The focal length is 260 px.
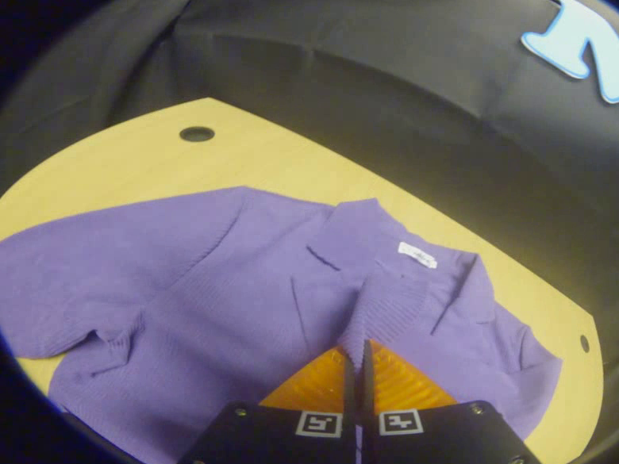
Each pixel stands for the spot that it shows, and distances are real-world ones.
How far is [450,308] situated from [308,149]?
321mm

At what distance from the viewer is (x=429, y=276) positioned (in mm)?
246

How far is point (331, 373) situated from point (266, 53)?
1.694ft

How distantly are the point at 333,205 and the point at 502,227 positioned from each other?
288mm

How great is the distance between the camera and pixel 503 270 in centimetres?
30.1

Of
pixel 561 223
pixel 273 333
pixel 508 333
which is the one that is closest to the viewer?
pixel 273 333

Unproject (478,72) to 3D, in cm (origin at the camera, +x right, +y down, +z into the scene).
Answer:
(20.9, -24.8, 22.0)

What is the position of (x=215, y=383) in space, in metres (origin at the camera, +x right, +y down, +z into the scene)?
(-0.062, 0.102, 0.122)

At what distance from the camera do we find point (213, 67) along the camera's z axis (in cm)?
43.2

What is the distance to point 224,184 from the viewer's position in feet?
0.878

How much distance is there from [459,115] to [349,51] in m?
0.196

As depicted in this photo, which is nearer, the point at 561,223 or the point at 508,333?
the point at 508,333

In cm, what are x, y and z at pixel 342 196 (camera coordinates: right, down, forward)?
(4.0, -5.1, 31.4)

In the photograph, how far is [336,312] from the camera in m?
0.185

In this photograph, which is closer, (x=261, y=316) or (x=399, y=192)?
(x=261, y=316)

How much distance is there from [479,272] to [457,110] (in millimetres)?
247

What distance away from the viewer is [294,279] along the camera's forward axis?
0.657 feet

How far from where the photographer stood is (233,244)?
20.7 centimetres

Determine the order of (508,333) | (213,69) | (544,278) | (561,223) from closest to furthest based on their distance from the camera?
(508,333) < (561,223) < (544,278) < (213,69)

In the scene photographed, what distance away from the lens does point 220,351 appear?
13.9 cm

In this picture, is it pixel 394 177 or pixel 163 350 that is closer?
pixel 163 350

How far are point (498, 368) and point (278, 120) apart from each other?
523mm

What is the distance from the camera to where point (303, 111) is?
0.388 m
